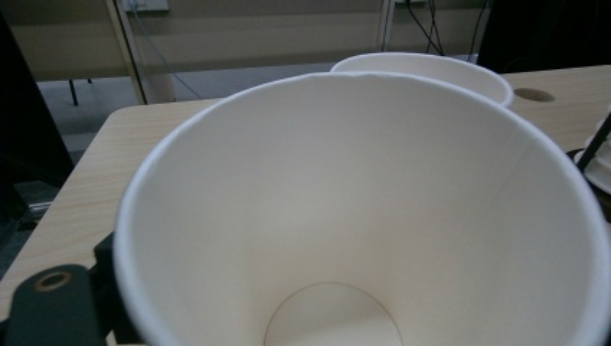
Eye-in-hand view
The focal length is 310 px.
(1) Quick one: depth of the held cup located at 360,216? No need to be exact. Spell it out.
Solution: fourteen centimetres
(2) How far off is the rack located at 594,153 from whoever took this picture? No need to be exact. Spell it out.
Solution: twenty-four centimetres
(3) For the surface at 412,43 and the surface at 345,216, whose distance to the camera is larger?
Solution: the surface at 412,43
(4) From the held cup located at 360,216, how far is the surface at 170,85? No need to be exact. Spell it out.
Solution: one hundred fifty-five centimetres
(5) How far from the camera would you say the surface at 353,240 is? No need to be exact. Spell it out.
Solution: fifteen centimetres
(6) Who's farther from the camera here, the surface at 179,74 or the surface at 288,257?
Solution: the surface at 179,74
